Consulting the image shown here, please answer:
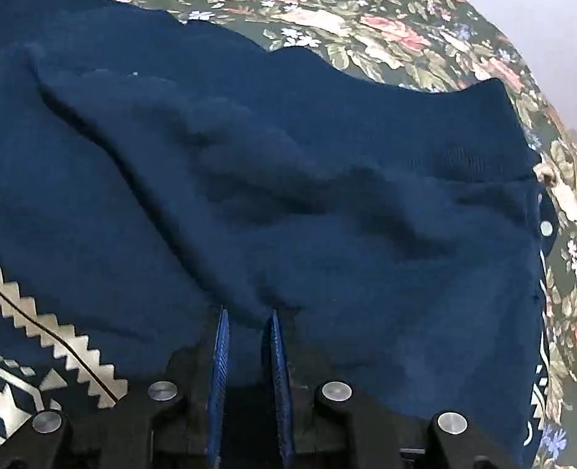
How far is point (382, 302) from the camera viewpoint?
0.128 m

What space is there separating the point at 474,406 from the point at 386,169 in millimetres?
97

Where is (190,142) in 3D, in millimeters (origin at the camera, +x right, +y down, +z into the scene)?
(-35, -33, 131)

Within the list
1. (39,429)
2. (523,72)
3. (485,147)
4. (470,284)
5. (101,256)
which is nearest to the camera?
(39,429)

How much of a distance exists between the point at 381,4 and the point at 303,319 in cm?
41.1

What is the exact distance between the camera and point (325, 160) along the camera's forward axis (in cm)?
14.1

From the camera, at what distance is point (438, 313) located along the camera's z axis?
0.127 metres

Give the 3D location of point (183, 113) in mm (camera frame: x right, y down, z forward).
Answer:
(-38, -45, 131)

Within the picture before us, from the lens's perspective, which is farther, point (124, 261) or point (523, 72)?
point (523, 72)

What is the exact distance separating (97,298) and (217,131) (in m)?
0.072

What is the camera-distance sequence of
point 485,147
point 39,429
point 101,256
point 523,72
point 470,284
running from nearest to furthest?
point 39,429 → point 101,256 → point 470,284 → point 485,147 → point 523,72

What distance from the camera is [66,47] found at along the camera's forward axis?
14.1 cm

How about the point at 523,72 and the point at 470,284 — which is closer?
the point at 470,284

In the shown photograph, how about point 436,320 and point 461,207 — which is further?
point 461,207

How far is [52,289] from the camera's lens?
0.103 m

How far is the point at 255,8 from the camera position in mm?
247

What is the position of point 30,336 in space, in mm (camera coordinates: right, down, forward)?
(-79, 33, 96)

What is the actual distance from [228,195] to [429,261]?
3.09 inches

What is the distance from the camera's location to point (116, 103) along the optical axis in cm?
12.7

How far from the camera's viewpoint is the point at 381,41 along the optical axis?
24.6 centimetres

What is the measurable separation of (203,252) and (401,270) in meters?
0.071

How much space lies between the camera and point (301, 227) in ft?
0.442

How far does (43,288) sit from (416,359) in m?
0.124
